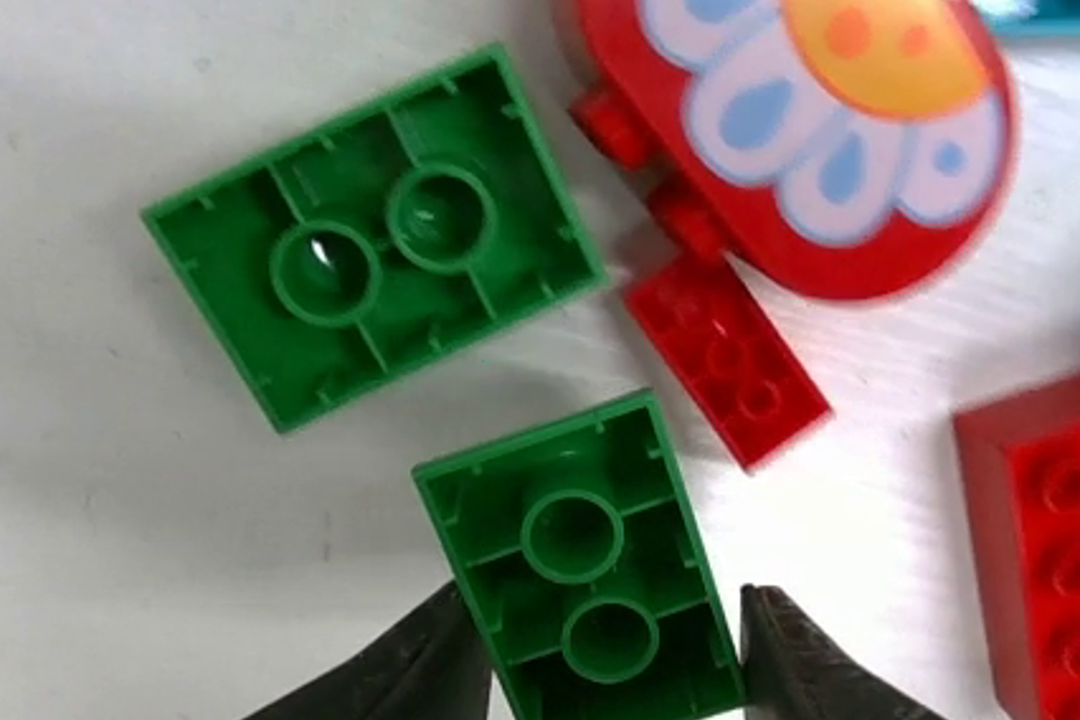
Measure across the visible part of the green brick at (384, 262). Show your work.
Real size ≈ 3.1 cm
Endpoints: (321, 127), (431, 361)
Apparent size = √((431 - 321)² + (361 - 127)²) = 259 px
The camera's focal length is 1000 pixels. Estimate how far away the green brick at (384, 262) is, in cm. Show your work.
Distance = focal length × real size / apparent size = 1000 × 3.1 / 259 = 12.0 cm
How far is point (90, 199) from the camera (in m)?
0.134
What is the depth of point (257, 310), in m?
0.126
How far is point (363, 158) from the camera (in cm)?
12.2
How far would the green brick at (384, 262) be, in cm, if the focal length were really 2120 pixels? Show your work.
Distance = focal length × real size / apparent size = 2120 × 3.1 / 259 = 25.4 cm
